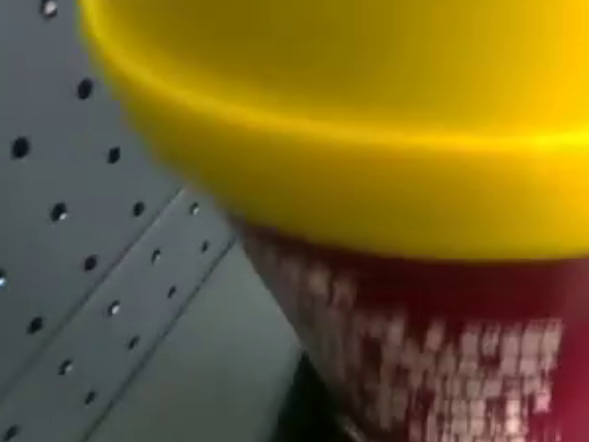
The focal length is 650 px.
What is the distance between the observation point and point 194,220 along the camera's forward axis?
0.262 m

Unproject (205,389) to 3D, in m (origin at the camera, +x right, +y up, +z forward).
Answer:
(-0.032, -0.063, 0.244)

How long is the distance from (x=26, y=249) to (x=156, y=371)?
7.7 centimetres

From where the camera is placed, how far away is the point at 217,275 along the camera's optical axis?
279 mm

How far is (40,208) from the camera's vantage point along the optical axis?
0.198 metres

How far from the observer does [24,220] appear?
194mm

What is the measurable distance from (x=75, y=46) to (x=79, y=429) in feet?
0.419

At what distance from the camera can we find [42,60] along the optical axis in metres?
0.185

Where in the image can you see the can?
[461, 366]

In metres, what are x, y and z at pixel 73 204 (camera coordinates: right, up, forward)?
(-0.065, 0.004, 0.208)

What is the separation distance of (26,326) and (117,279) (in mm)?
36

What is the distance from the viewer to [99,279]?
0.226 metres

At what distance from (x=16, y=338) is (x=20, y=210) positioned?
39mm

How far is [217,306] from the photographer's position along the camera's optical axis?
0.880 feet

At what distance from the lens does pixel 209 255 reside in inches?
10.95
